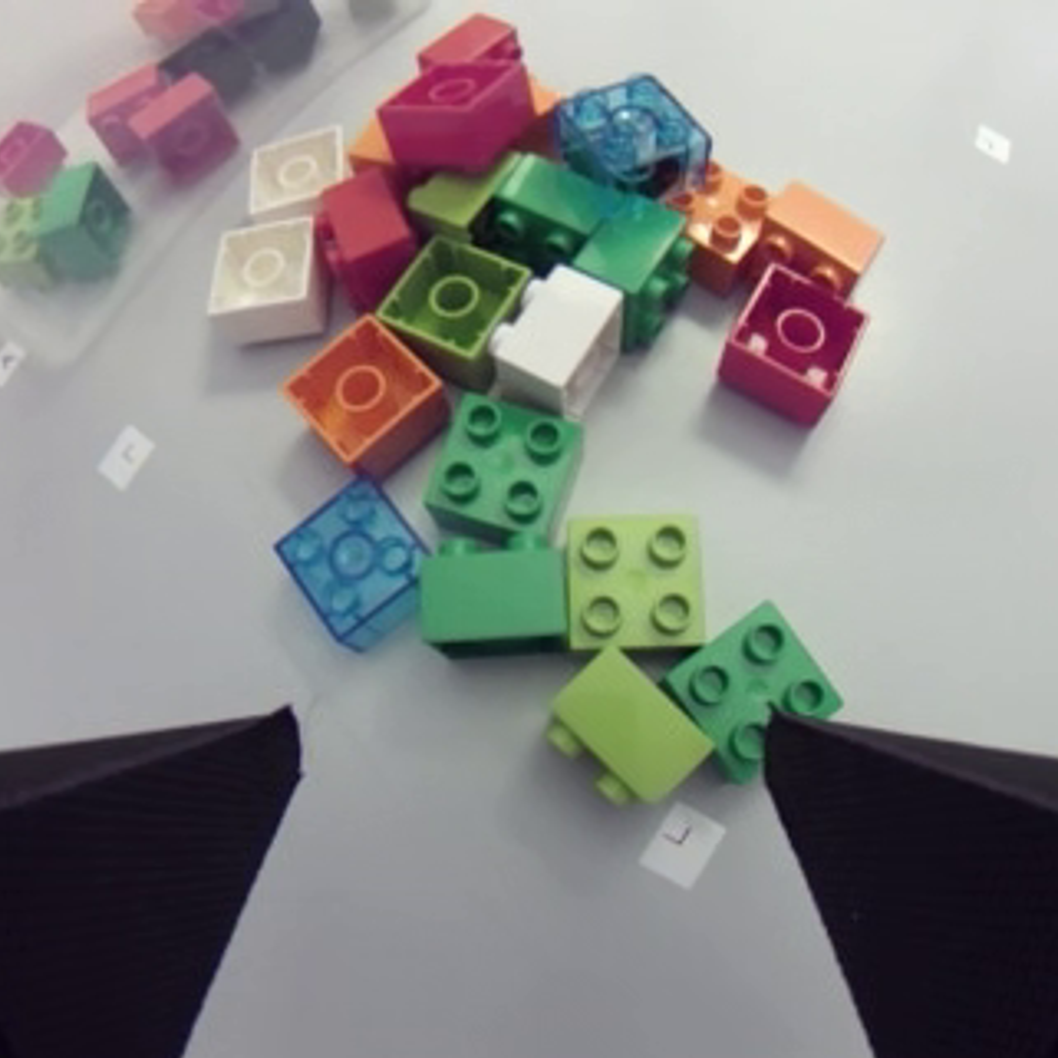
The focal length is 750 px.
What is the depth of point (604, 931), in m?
0.17
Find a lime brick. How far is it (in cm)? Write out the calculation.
Position in the image: (637, 588)
Edges: (636, 519), (636, 647)
Span in pixels = 647 - 519 = 128 px
Real span ≈ 3.0 cm
Distance from the camera = focal length · real span / span in pixels = 750 · 3.0 / 128 = 17.6 cm
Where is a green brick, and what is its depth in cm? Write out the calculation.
Position in the image: (512, 446)
Edges: (443, 453), (565, 494)
Span in pixels = √((565 - 443)² + (494 - 453)²) = 129 px
Real span ≈ 3.1 cm
Distance from the camera = focal length · real span / span in pixels = 750 · 3.1 / 129 = 18.0 cm
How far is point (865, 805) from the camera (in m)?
0.08
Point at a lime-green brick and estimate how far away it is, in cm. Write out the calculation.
Position in the image: (621, 723)
Edges: (572, 683), (675, 785)
Span in pixels = √((675 - 572)² + (785 - 683)²) = 145 px
Real span ≈ 3.1 cm
Distance from the camera = focal length · real span / span in pixels = 750 · 3.1 / 145 = 16.0 cm
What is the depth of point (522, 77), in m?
0.18
